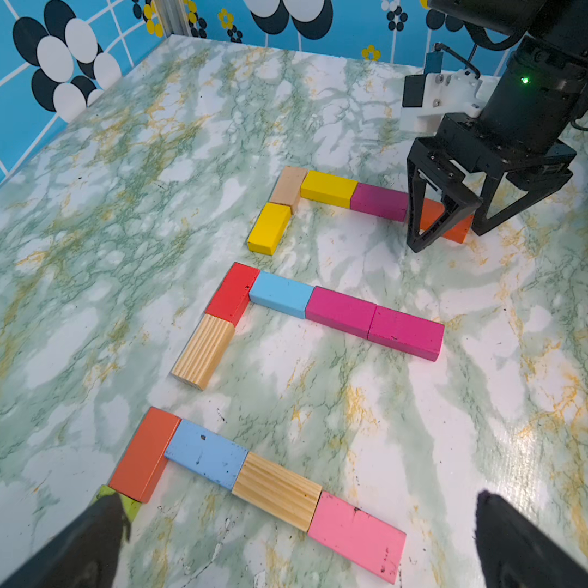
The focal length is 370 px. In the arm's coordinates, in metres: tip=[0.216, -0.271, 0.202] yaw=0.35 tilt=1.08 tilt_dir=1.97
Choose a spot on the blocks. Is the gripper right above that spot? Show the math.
Blocks: at (358, 535)
Spot straight below the gripper: (316, 554)
Offset right in the image ≈ 0.029 m
Offset up in the image ≈ 0.009 m
Image right, in the arm's axes = (cos(yaw), sin(yaw)) = (cos(0.35), sin(0.35)) = (0.939, 0.343)
Image up, in the arm's axes = (-sin(yaw), cos(yaw)) = (-0.343, 0.939)
Move = offset right × image right + offset up × image up = 0.029 × (0.939, 0.343) + 0.009 × (-0.343, 0.939) = (0.024, 0.018) m
New position = tip + move = (0.216, -0.271) + (0.024, 0.018) = (0.240, -0.253) m
Length of the move = √(0.024² + 0.018²) = 0.030 m
Lined up (within 0.02 m)? 0.030 ≥ 0.02, so no
